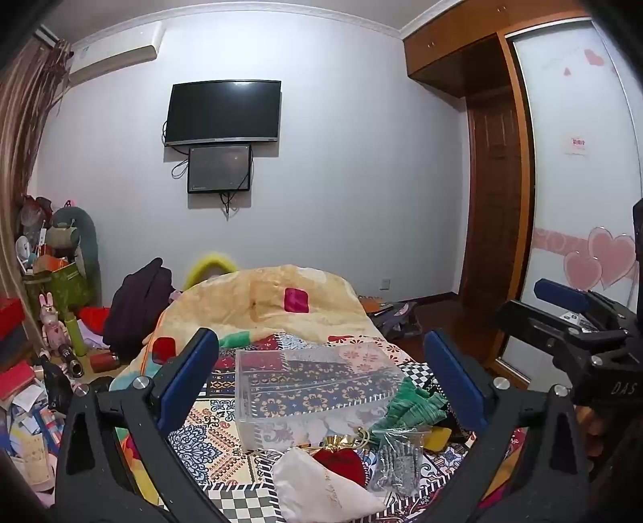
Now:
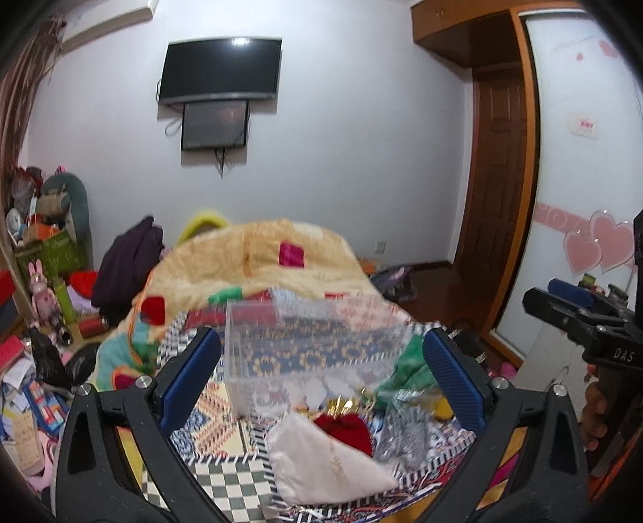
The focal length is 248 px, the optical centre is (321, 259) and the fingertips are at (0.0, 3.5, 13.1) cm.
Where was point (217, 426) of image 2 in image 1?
[228, 459]
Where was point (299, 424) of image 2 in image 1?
[300, 457]
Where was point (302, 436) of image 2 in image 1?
[302, 467]
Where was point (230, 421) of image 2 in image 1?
[239, 455]
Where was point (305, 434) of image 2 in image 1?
[305, 465]
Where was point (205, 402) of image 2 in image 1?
[217, 438]
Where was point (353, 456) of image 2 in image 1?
[347, 484]
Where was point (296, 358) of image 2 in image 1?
[300, 399]
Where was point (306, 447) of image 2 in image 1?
[306, 477]
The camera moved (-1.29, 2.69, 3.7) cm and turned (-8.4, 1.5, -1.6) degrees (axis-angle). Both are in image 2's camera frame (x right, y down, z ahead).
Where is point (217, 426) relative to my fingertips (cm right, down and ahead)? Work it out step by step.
Match in image 1: (228, 459)
Lens distortion: too large to triangulate
Depth by eye ~ 22.4 cm
Right of the camera ~ -12.3 cm
Down from the camera ~ 19.7 cm
Offset = (right, down, depth) - fingertips = (-12.3, 19.7, 22.4) - (0.0, 3.5, 13.1) = (-12.3, 16.2, 9.3) cm
Would closing now pinch that exact spot? no
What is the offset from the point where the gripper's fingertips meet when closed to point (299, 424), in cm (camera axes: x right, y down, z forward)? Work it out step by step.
Match in image 1: (300, 457)
Lens distortion: too large to triangulate
Depth by eye ~ 18.6 cm
Right of the camera ~ -2.0 cm
Down from the camera ~ 14.8 cm
Offset = (right, down, depth) - fingertips = (-2.0, 14.8, 18.6) - (0.0, 3.5, 13.1) = (-2.0, 11.3, 5.5) cm
Would closing now pinch that exact spot? no
